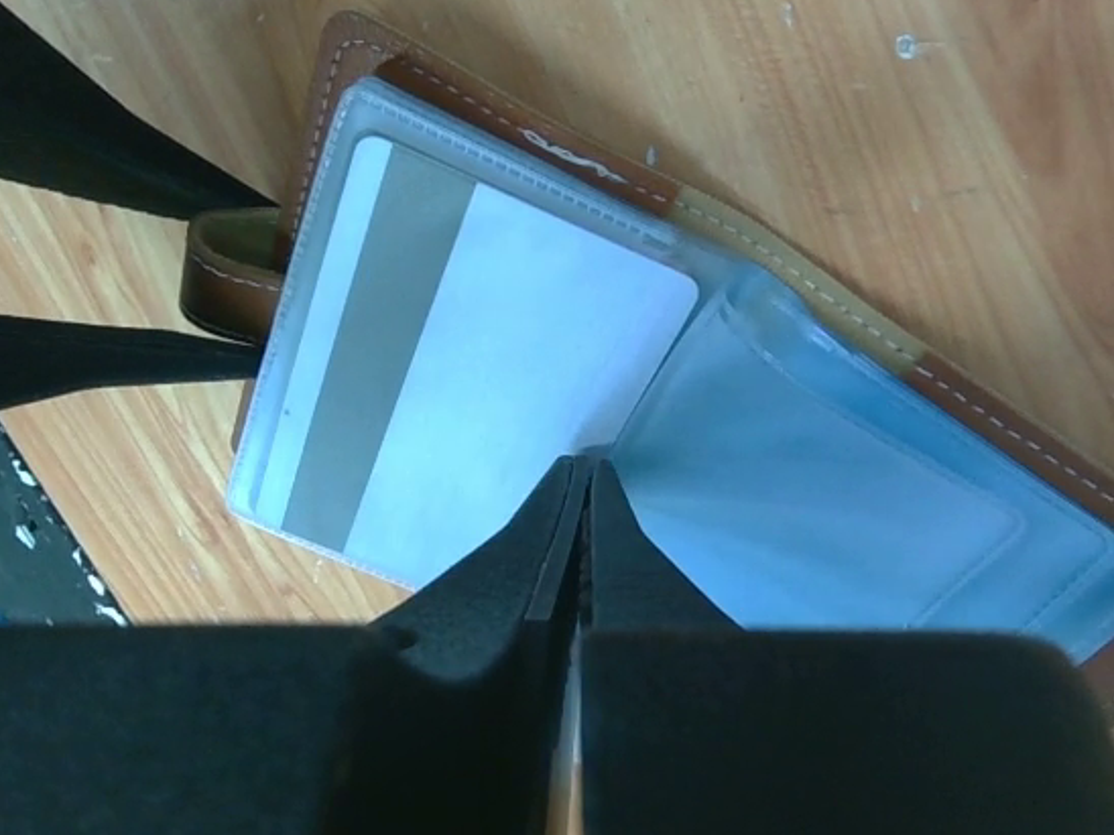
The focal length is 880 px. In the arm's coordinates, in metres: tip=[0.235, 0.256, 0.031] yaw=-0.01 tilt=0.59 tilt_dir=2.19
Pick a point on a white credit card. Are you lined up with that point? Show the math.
White credit card: at (466, 348)
Where the gripper would land: (612, 443)
Error right in the image ≈ -0.018 m
Error up in the image ≈ 0.023 m
Image right, in the arm's axes = (cos(yaw), sin(yaw)) = (cos(-0.01), sin(-0.01)) = (1.000, -0.010)
Image up, in the arm's axes = (-sin(yaw), cos(yaw)) = (0.010, 1.000)
Move = error right × image right + error up × image up = -0.018 × (1.000, -0.010) + 0.023 × (0.010, 1.000) = (-0.018, 0.023) m
Goal = tip + move = (0.235, 0.256) + (-0.018, 0.023) = (0.217, 0.279) m
Length of the move = √((-0.018)² + 0.023²) = 0.029 m
Lined up (within 0.02 m)? 0.029 ≥ 0.02, so no
